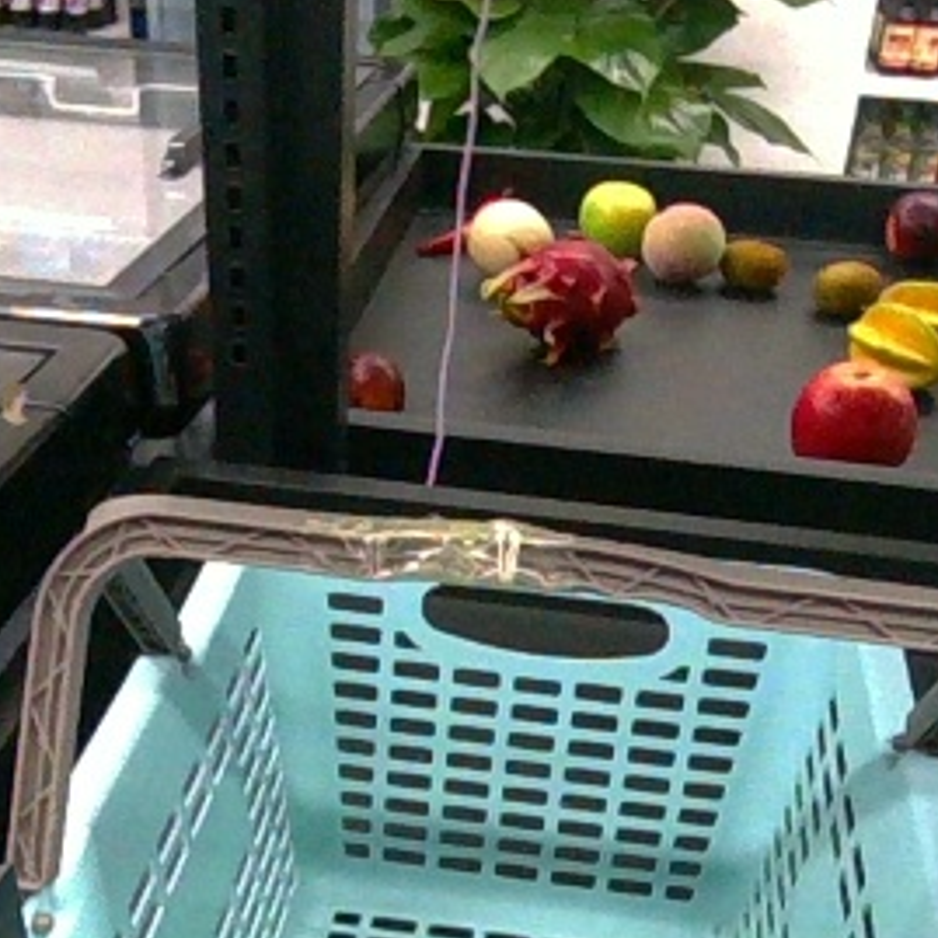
Question: Does nudging the pink dragon fruit seen at (566, 294) on its left side, as the camera sees it, move it closer or farther, relative to the red apple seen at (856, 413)?
Answer: Closer.

Question: If a cursor that belongs on the pink dragon fruit seen at (566, 294) sat on the red apple instead, which way would it be off, left or right?
Answer: Right.

